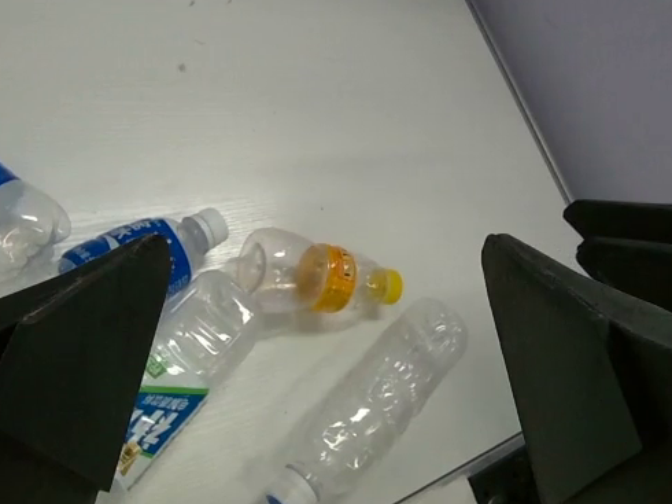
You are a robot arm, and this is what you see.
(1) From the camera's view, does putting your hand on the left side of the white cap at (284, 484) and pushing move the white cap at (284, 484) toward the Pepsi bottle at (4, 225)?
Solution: no
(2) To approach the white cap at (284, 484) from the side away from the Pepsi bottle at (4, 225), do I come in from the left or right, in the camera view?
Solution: right
